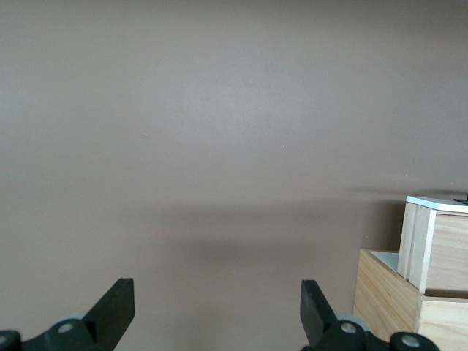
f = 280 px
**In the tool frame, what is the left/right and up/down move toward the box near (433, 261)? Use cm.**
Go 32.5 centimeters right and 9.5 centimeters down.

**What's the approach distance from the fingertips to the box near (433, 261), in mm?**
Still 278 millimeters.

